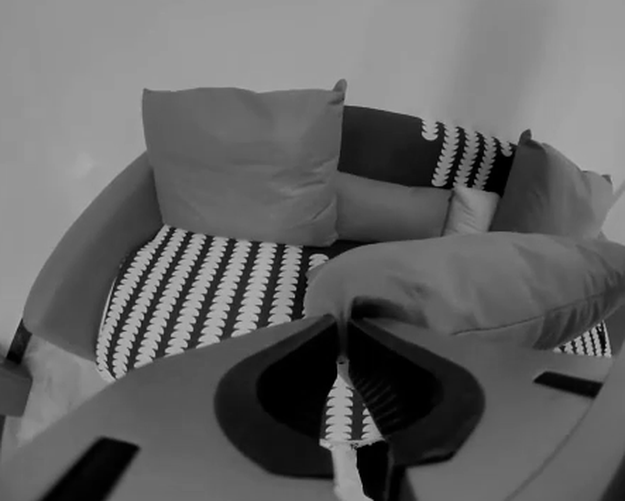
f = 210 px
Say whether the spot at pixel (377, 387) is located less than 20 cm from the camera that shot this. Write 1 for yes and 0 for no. 1
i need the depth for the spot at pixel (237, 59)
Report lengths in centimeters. 39.7 cm.
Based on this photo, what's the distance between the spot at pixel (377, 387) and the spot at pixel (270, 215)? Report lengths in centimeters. 42.4 cm.
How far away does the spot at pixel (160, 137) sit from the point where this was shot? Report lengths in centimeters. 40.7 cm.
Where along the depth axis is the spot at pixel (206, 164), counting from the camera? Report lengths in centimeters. 41.7 cm.
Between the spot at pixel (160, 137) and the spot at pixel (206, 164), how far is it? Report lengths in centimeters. 15.2 cm.
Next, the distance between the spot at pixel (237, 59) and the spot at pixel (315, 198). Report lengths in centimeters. 41.6 cm.
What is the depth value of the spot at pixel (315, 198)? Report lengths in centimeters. 44.3 cm.
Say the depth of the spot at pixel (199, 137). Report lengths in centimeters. 38.9 cm.
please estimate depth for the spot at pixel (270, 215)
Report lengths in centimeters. 46.9 cm.
